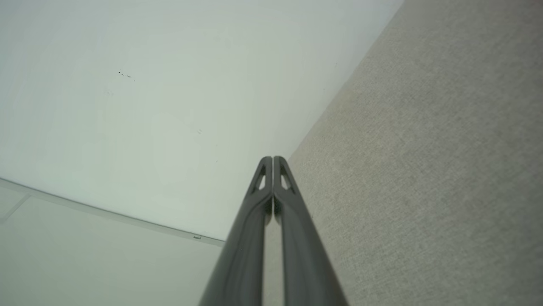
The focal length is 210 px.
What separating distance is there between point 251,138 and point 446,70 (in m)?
0.55

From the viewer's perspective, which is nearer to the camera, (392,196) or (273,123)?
(392,196)

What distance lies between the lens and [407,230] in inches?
6.77

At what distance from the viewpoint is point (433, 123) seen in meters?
0.18

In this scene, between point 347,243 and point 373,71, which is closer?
point 347,243

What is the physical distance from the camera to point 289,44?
0.53m

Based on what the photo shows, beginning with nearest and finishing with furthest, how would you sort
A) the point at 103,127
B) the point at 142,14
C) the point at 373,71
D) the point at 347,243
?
1. the point at 347,243
2. the point at 373,71
3. the point at 142,14
4. the point at 103,127

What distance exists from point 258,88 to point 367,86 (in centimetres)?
34.2

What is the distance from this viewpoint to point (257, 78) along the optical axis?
1.895ft

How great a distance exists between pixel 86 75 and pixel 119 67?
0.340 feet

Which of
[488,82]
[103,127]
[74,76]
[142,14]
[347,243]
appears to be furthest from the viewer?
[103,127]

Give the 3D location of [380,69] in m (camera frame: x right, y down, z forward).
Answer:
(0.160, -0.117, 0.298)

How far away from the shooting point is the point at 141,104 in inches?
22.42

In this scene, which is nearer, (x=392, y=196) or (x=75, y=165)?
(x=392, y=196)

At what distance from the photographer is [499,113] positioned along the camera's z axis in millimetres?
140

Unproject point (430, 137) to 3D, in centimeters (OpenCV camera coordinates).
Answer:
(14.5, -1.2, 18.3)

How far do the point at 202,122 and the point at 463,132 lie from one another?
0.59 m

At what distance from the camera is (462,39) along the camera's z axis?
0.621 ft

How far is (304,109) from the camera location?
626mm

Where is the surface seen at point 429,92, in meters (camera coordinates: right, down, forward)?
(0.159, -0.058, 0.201)

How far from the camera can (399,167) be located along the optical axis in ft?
0.66

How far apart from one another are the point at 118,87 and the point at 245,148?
0.40 meters

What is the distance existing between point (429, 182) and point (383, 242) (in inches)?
2.60
